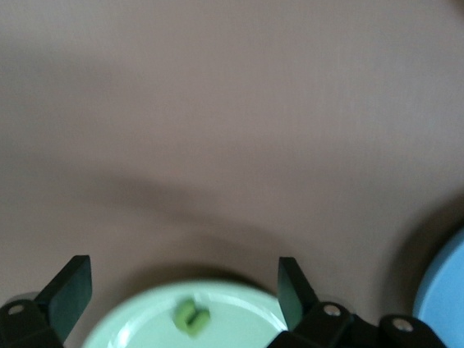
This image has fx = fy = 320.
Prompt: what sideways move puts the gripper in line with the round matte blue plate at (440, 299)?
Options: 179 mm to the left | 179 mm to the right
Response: 179 mm to the right

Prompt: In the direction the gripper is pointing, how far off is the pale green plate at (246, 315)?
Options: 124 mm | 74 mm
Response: 74 mm

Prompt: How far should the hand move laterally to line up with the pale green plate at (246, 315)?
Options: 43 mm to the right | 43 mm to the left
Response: 43 mm to the right

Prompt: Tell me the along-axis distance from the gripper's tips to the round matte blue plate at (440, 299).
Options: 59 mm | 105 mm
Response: 59 mm

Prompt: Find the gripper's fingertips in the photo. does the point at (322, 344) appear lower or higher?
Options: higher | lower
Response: lower

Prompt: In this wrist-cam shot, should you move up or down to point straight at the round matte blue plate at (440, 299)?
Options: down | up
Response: down

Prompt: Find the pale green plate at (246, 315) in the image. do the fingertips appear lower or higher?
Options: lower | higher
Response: higher

